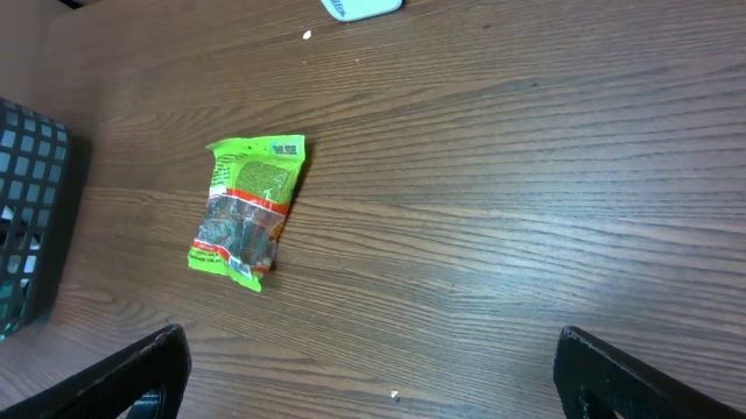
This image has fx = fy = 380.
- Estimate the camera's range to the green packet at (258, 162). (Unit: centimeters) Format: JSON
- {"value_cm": 42.5}
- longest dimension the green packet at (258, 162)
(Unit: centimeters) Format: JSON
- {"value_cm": 16.5}
